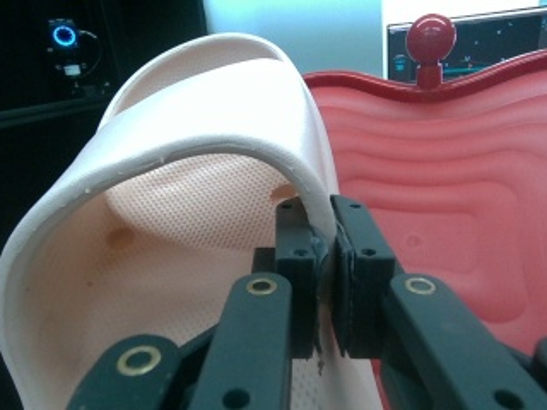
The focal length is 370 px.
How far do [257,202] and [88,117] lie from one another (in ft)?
3.959

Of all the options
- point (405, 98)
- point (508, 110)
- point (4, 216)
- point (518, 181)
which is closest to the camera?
point (518, 181)

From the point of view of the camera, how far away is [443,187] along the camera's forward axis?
0.215 metres

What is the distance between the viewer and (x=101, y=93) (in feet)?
4.037

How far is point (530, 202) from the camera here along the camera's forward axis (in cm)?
19.0

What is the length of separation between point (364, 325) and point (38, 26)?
4.267ft

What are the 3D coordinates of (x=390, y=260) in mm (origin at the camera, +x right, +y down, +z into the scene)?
(24, 11, 74)

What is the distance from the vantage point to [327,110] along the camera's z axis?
0.902 ft

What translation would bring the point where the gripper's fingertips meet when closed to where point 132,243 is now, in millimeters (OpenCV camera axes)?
(-71, 9, 44)

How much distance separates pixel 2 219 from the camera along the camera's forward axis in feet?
3.188

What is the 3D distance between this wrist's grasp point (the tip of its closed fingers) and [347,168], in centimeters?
13.8

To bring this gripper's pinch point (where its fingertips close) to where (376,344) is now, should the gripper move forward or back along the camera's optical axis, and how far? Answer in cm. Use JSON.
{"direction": "back", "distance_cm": 3.4}

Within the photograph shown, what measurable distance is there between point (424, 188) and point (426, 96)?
0.246 feet

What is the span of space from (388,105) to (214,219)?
0.547 ft

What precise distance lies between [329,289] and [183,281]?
0.261 ft

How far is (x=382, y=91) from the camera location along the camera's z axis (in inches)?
10.58

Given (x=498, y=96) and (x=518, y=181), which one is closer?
(x=518, y=181)

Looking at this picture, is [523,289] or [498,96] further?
[498,96]

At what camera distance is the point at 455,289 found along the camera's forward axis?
17.5 cm

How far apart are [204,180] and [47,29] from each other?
120.0 centimetres

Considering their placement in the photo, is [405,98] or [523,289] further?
[405,98]

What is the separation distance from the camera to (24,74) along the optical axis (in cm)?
102.6

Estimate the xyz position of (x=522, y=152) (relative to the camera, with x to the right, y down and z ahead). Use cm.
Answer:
(14.4, -3.0, 20.9)

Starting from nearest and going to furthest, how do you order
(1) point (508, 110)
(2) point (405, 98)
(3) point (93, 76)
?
(1) point (508, 110), (2) point (405, 98), (3) point (93, 76)

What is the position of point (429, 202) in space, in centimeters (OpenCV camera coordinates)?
(9.0, -0.1, 21.1)

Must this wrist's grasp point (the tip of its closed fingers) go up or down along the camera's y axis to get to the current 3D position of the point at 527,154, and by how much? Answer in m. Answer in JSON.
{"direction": "up", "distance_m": 0.035}

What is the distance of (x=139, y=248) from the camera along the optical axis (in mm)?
156
